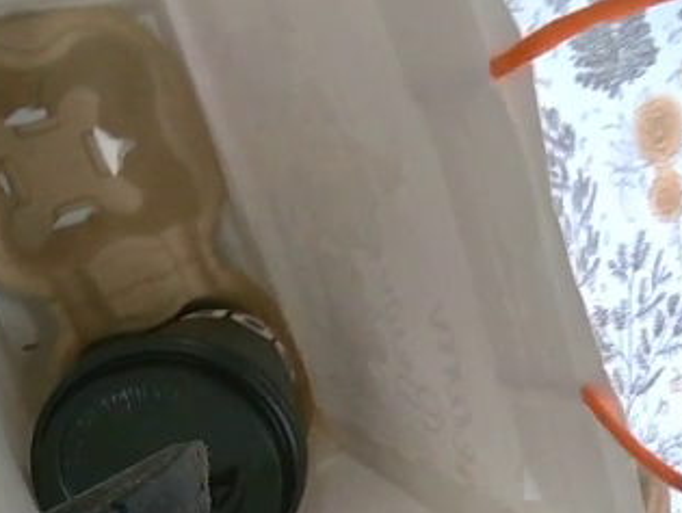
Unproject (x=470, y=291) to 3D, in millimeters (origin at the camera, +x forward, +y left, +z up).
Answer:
(229, -35, -9)

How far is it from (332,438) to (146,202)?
129mm

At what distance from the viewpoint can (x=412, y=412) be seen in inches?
11.65

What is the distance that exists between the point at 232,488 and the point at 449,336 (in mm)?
90

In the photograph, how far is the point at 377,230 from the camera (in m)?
0.270

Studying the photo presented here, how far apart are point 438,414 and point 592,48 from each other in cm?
29.5

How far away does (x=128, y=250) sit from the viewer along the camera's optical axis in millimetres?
363

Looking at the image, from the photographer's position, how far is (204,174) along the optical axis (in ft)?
1.254

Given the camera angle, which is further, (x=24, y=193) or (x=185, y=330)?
(x=24, y=193)

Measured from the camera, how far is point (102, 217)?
36.6 cm

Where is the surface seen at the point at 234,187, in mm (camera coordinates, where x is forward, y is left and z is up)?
(387, 45, 29)

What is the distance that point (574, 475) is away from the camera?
213 millimetres

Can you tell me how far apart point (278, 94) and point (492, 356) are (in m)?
0.128

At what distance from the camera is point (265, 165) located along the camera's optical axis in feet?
1.161

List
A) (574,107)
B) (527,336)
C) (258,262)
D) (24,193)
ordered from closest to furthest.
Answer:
1. (527,336)
2. (24,193)
3. (258,262)
4. (574,107)

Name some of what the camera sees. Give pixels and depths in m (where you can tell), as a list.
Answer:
- paper bag [392, 256]: 0.267 m
- cardboard carrier [66, 150]: 0.365 m
- takeout coffee [165, 436]

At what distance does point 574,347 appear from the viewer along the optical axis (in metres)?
0.195

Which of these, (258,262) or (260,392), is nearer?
(260,392)
